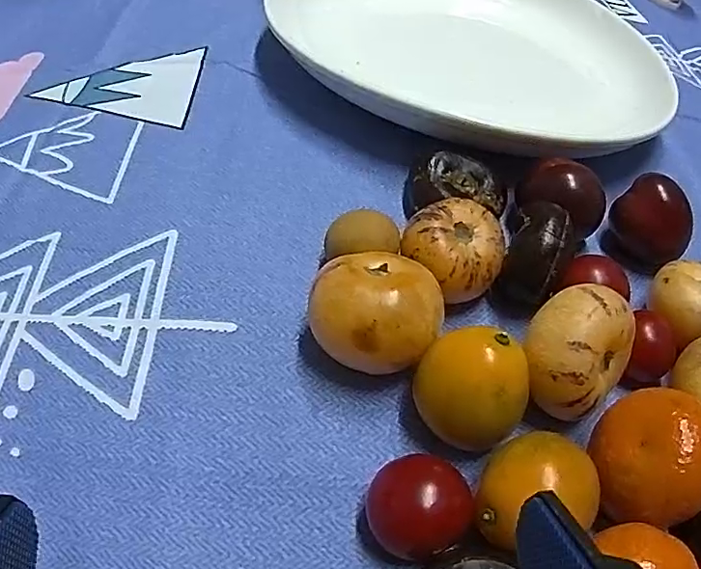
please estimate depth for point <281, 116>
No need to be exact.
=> Around 30 cm.
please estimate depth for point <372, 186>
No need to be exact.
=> Around 27 cm.
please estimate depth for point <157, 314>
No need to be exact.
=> Around 21 cm.
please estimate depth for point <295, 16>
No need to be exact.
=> Around 34 cm.
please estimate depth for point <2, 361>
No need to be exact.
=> Around 19 cm.
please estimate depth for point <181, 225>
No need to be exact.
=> Around 24 cm.
